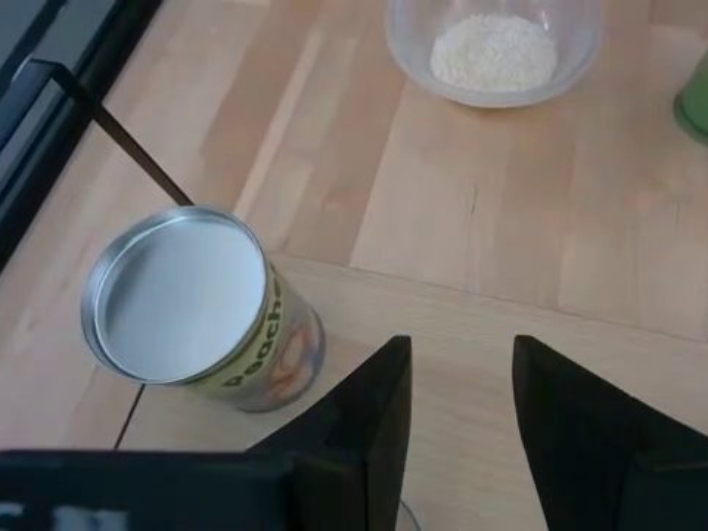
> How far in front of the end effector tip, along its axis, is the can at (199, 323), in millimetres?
57 millimetres
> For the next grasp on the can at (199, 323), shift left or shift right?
left
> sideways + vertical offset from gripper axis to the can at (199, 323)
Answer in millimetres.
88 millimetres to the left, 21 millimetres down
